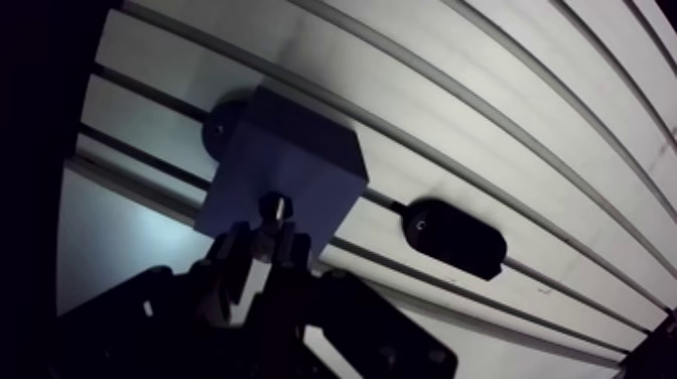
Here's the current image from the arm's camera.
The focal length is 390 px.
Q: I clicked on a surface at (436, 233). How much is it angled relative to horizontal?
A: 9 degrees
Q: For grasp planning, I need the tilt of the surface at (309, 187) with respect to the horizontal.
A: 2 degrees
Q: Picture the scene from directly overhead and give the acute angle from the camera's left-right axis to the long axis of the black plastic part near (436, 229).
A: 28 degrees
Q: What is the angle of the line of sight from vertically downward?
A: 30 degrees
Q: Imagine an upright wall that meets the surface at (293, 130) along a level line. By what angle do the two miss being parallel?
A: 0 degrees
